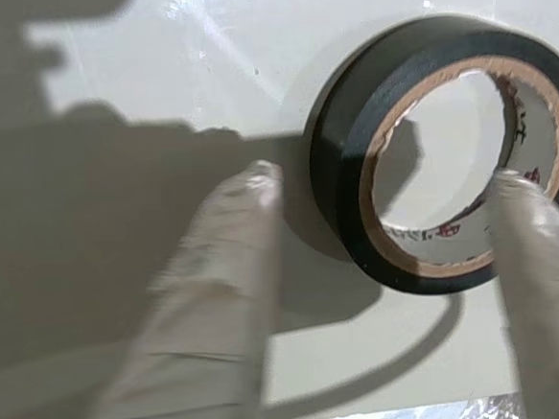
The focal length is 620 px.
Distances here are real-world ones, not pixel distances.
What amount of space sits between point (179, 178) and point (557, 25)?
0.102 metres

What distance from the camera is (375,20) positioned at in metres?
0.144

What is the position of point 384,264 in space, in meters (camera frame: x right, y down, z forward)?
(0.027, 0.014, 0.157)

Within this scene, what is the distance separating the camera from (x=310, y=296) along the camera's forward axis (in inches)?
6.86

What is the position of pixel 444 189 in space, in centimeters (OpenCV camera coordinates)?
(4.6, -0.6, 16.8)

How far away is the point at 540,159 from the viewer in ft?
0.526

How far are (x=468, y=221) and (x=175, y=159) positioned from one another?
8.2 centimetres

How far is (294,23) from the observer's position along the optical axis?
0.466 ft

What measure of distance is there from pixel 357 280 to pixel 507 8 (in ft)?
0.265

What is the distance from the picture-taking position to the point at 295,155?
0.155 meters

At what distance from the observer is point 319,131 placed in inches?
5.85

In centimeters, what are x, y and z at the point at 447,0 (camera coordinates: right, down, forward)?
(4.0, -5.0, 14.5)

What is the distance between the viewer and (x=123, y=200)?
0.502ft

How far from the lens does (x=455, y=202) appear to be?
6.71 inches

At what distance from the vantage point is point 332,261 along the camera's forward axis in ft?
0.553
